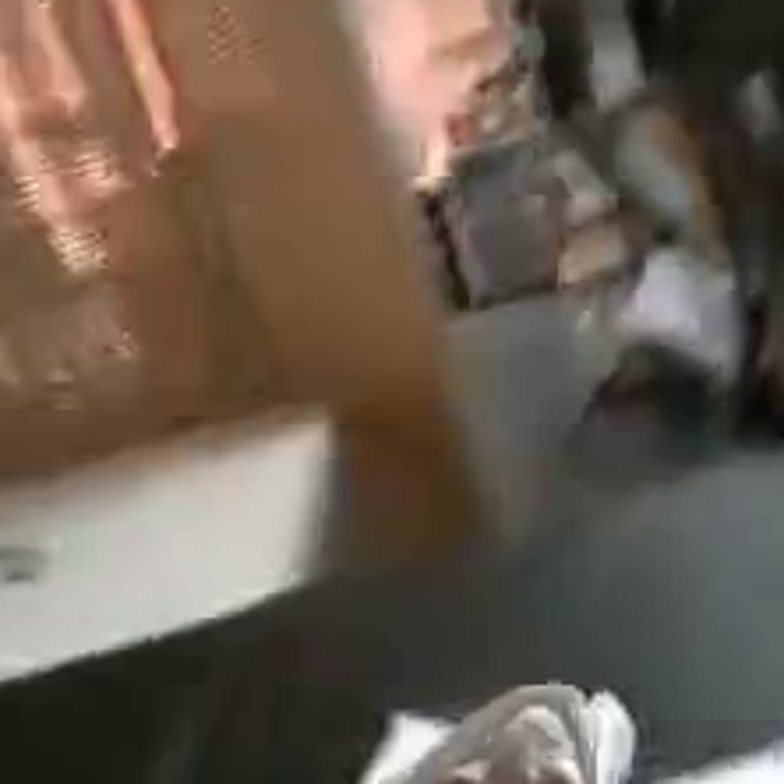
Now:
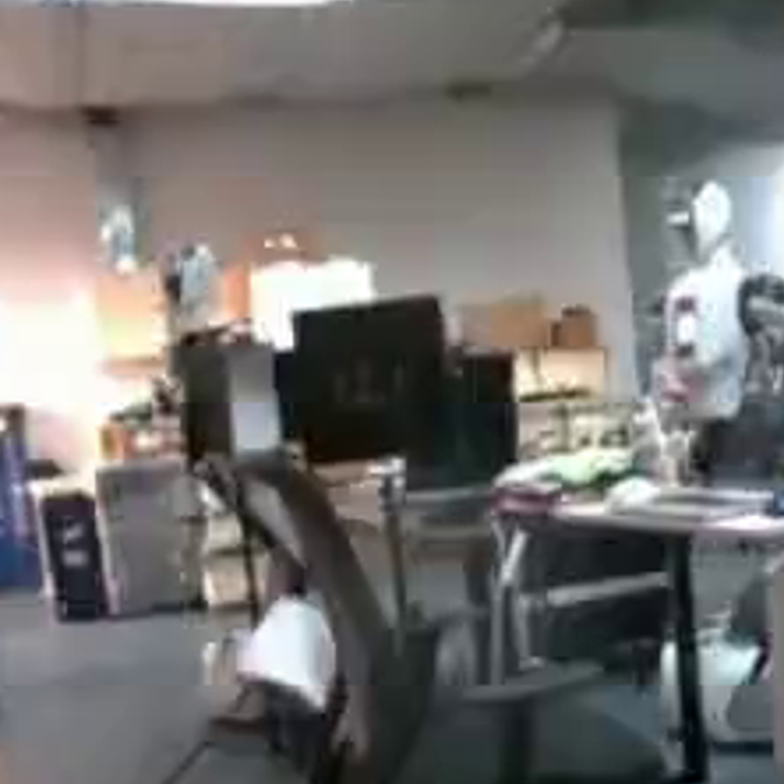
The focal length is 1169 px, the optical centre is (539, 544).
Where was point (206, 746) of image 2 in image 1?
[597, 407]
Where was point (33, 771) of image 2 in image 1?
hidden
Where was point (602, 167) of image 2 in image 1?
out of view
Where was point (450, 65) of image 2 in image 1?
out of view
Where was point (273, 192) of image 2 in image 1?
out of view
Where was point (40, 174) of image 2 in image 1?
out of view
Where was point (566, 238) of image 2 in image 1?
out of view
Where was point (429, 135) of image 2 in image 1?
out of view
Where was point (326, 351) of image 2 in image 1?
out of view
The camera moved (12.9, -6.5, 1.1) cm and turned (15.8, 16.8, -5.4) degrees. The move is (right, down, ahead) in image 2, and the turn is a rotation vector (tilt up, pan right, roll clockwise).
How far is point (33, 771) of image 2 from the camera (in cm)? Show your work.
Match in image 1: hidden, so can't triangulate
Depth ≈ 398.1 cm
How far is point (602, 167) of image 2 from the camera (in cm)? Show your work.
Match in image 1: out of view, so can't triangulate
Depth ≈ 696.8 cm
